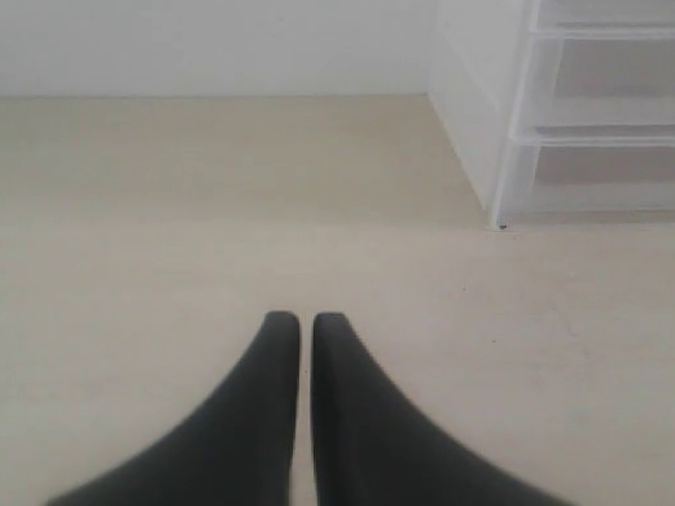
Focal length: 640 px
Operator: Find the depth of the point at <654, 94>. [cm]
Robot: 44 cm.
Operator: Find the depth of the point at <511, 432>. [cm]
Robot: 34 cm or so.
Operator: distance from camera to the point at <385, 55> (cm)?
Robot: It's 65 cm away.
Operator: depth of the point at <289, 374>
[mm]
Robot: The depth is 91 mm.
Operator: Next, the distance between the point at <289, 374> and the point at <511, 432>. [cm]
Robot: Approximately 28 cm.
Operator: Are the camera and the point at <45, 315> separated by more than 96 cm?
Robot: no
